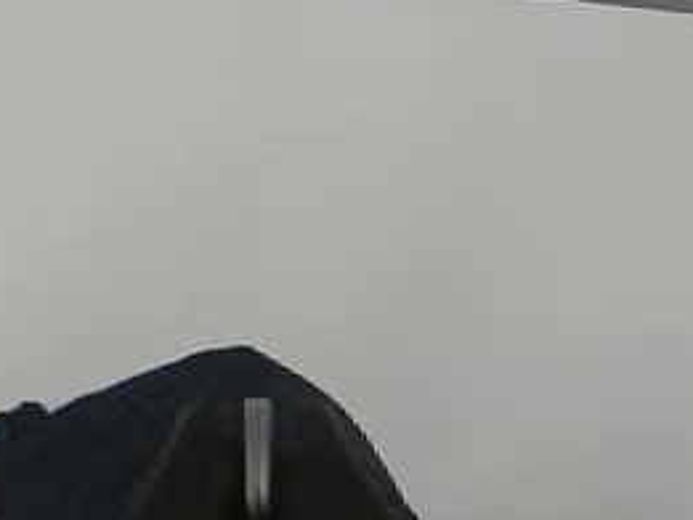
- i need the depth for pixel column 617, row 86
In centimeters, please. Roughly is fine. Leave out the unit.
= 43
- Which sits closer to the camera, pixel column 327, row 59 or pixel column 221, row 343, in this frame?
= pixel column 221, row 343
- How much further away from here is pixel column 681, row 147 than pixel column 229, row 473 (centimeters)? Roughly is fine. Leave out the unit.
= 31
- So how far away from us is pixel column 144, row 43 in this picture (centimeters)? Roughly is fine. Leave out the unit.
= 48
